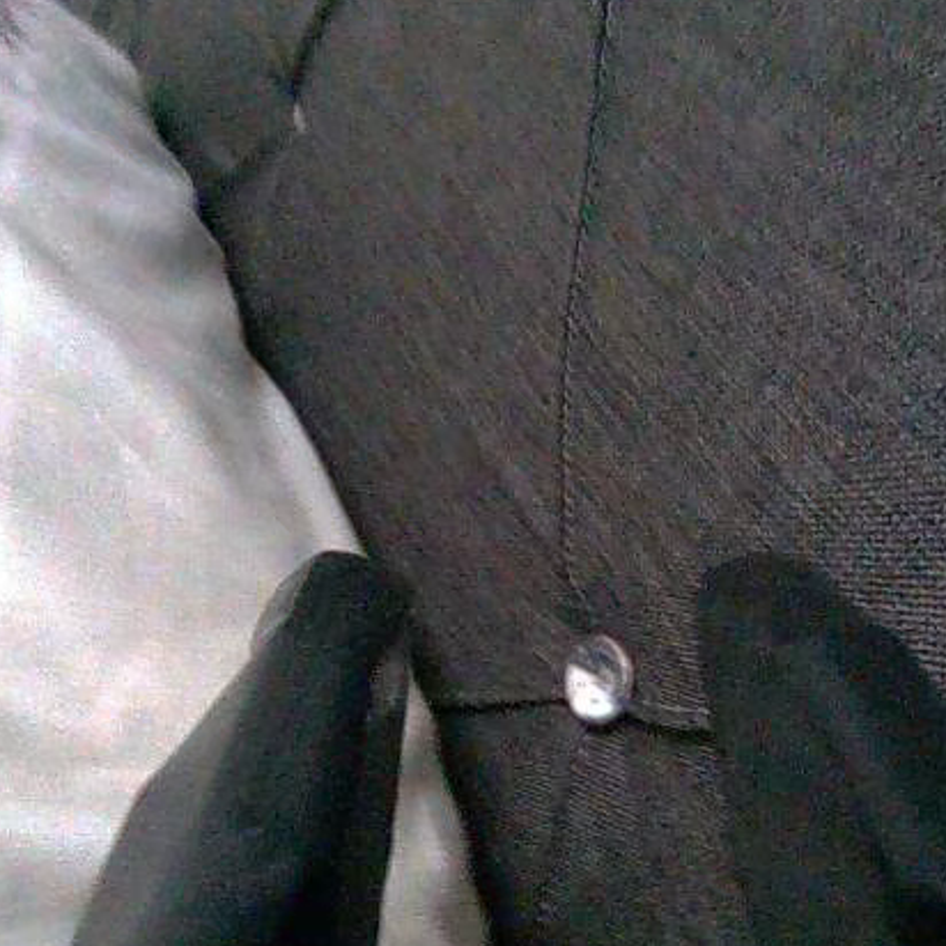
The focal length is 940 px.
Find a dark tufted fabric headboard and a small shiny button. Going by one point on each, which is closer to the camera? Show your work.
Dark tufted fabric headboard: at (848, 283), depth ≈ 13.5 cm
Small shiny button: at (595, 676), depth ≈ 18.1 cm
Compare the depths: 13.5 < 18.1
Closer: dark tufted fabric headboard
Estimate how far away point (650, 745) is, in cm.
16.9
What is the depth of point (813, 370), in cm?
13.9
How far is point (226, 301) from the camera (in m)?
0.28
